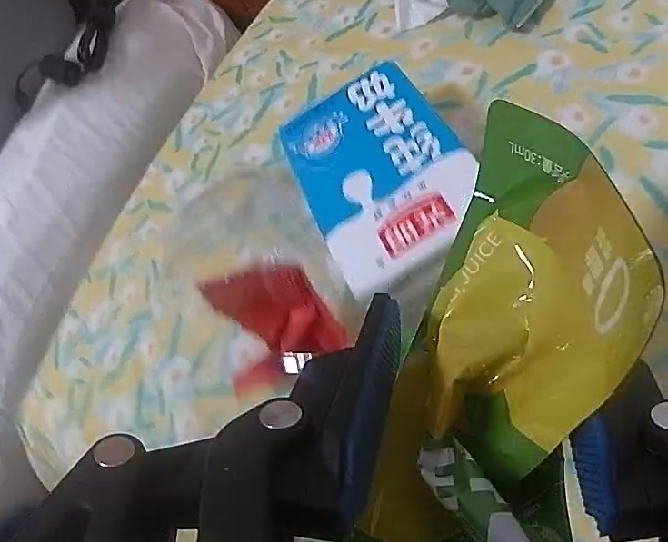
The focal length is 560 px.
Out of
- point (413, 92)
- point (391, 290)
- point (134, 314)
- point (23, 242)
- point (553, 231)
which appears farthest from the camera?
point (23, 242)

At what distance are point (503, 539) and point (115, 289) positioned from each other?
0.283 meters

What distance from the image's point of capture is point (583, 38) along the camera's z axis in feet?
0.810

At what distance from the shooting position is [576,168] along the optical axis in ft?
0.297

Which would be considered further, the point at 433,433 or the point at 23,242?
the point at 23,242

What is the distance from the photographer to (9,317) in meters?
0.330

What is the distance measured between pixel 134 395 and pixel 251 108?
186 millimetres

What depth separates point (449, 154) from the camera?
199mm

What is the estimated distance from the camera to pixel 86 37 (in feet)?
1.218

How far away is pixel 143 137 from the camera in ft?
1.262

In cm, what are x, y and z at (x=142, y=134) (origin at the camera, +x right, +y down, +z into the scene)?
(-14.3, -9.1, 38.5)

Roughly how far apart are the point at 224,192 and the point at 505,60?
17.1cm

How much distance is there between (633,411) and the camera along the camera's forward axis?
77mm

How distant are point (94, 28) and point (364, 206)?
301 mm

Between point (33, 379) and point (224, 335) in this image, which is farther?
point (33, 379)

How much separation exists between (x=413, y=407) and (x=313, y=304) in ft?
0.300

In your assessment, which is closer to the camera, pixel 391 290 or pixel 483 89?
pixel 391 290

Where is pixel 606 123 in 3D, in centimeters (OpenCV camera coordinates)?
(11.9, -6.3, 21.9)

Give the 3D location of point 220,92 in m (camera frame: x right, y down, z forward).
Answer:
(-0.081, -0.118, 0.366)

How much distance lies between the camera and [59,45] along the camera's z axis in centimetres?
44.1

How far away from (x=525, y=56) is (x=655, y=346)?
16.6 centimetres

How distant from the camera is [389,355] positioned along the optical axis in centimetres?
10.6

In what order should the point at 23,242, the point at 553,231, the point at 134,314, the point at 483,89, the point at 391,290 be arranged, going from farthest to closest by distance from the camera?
1. the point at 23,242
2. the point at 134,314
3. the point at 483,89
4. the point at 391,290
5. the point at 553,231
